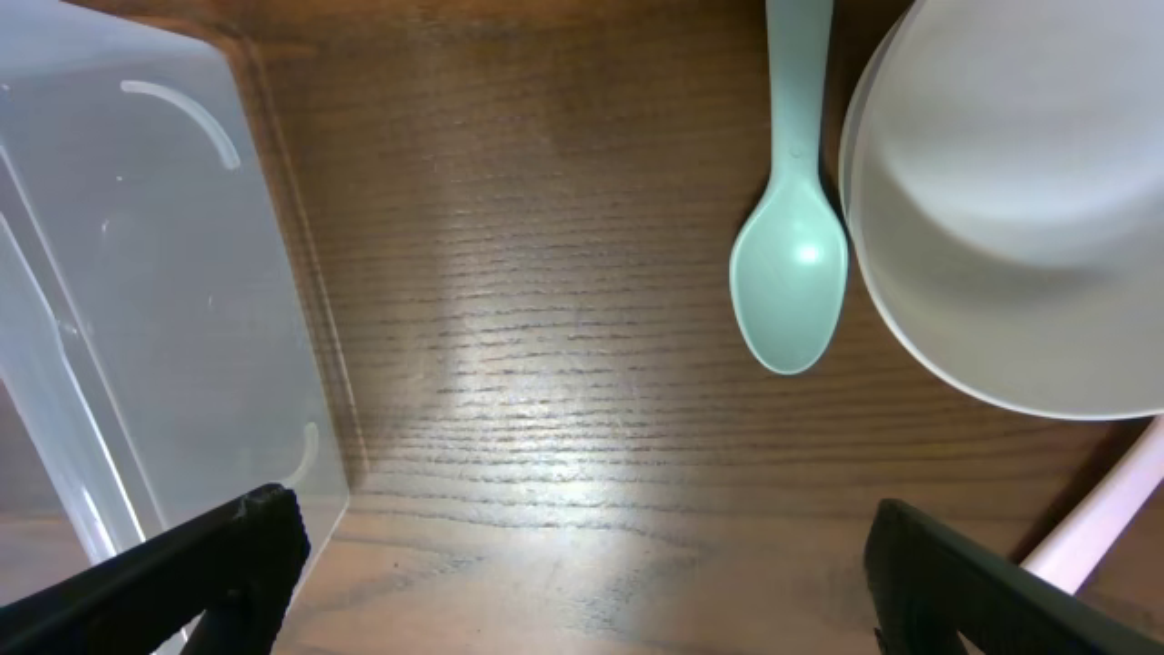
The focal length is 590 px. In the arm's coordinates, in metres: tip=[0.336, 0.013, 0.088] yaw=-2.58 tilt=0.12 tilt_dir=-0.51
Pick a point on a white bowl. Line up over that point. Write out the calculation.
White bowl: at (1019, 201)
Going straight down, the gripper lands at: (596, 333)
Offset right in the image ≈ 0.118 m
Offset up in the image ≈ 0.045 m
Image right, in the arm's axes = (cos(yaw), sin(yaw)) = (cos(-2.58), sin(-2.58)) = (-0.846, -0.533)
Image up, in the arm's axes = (-sin(yaw), cos(yaw)) = (0.533, -0.846)
Move = offset right · image right + offset up · image up = 0.118 · (-0.846, -0.533) + 0.045 · (0.533, -0.846) = (-0.076, -0.101) m
Goal = tip + move = (0.336, 0.013) + (-0.076, -0.101) = (0.260, -0.088) m
Distance to move = √((-0.076)² + (-0.101)²) = 0.126 m
Lined up already (within 0.02 m)? 0.126 ≥ 0.02, so no
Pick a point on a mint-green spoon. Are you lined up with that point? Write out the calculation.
Mint-green spoon: at (792, 275)
Going straight down, the gripper lands at: (596, 333)
Offset right in the image ≈ 0.056 m
Offset up in the image ≈ 0.024 m
Image right, in the arm's axes = (cos(yaw), sin(yaw)) = (cos(-2.58), sin(-2.58)) = (-0.846, -0.533)
Image up, in the arm's axes = (-sin(yaw), cos(yaw)) = (0.533, -0.846)
Move = offset right · image right + offset up · image up = 0.056 · (-0.846, -0.533) + 0.024 · (0.533, -0.846) = (-0.035, -0.050) m
Goal = tip + move = (0.336, 0.013) + (-0.035, -0.050) = (0.301, -0.037) m
Distance to move = √((-0.035)² + (-0.050)²) = 0.061 m
Lined up (within 0.02 m)? 0.061 ≥ 0.02, so no
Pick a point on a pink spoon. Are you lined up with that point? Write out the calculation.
Pink spoon: at (1103, 519)
Going straight down, the gripper lands at: (596, 333)
Offset right in the image ≈ 0.167 m
Offset up in the image ≈ -0.056 m
Image right, in the arm's axes = (cos(yaw), sin(yaw)) = (cos(-2.58), sin(-2.58)) = (-0.846, -0.533)
Image up, in the arm's axes = (-sin(yaw), cos(yaw)) = (0.533, -0.846)
Move = offset right · image right + offset up · image up = 0.167 · (-0.846, -0.533) + (-0.056) · (0.533, -0.846) = (-0.171, -0.042) m
Goal = tip + move = (0.336, 0.013) + (-0.171, -0.042) = (0.165, -0.029) m
Distance to move = √((-0.171)² + (-0.042)²) = 0.176 m
Lined up (within 0.02 m)? 0.176 ≥ 0.02, so no
